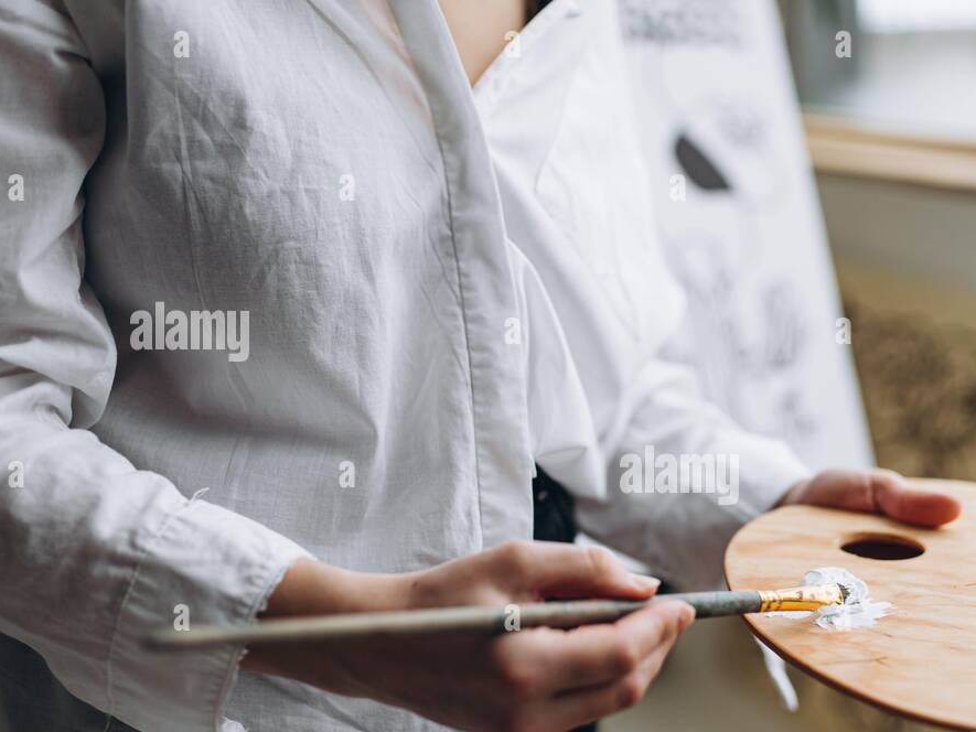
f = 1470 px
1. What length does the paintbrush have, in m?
It measures roughly 0.280 meters.
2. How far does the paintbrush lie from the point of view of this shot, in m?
The depth is 0.591 meters.
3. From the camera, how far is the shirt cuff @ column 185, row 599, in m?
About 0.625 meters from the camera.
